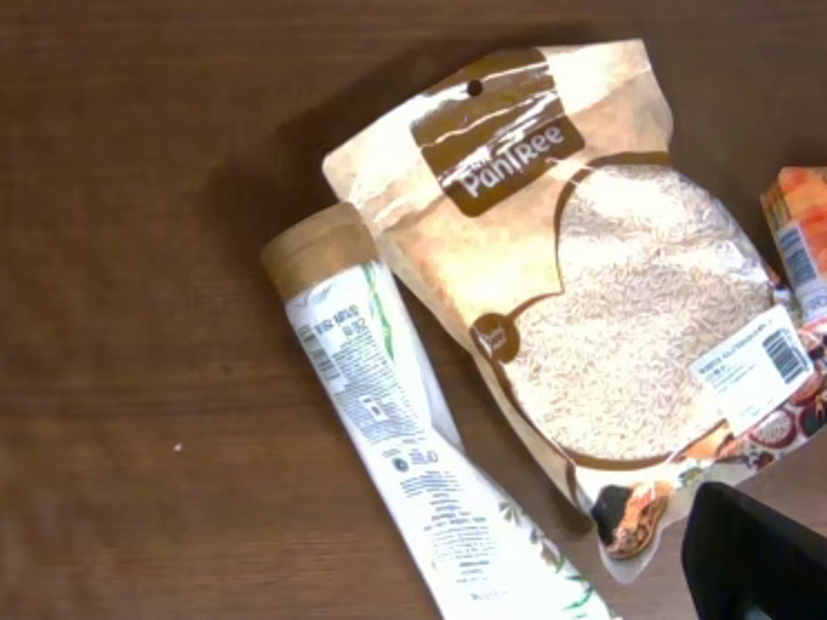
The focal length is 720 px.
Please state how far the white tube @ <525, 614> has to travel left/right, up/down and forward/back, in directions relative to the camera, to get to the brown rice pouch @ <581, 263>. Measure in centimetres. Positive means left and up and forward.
(-3.3, +14.8, +2.9)

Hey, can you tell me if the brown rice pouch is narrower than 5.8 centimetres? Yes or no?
no

